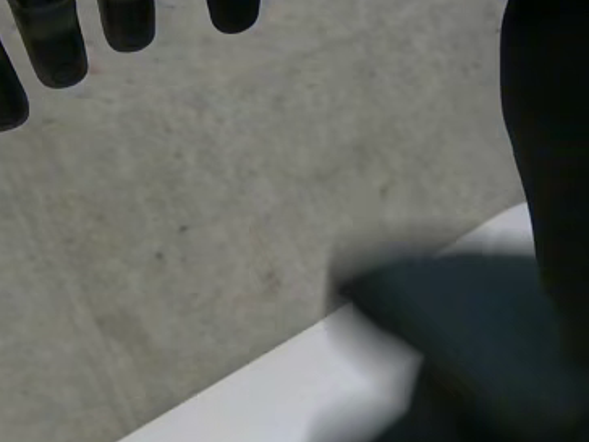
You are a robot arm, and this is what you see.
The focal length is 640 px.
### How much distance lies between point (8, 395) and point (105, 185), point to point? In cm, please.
Around 22 centimetres.

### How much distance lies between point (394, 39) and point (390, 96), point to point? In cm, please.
Around 8 centimetres.

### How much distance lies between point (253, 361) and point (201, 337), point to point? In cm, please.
Around 7 centimetres.

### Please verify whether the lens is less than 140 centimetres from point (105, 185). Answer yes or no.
yes

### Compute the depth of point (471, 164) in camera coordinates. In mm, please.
Maybe 921 millimetres.

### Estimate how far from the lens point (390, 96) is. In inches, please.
About 33 inches from the camera.

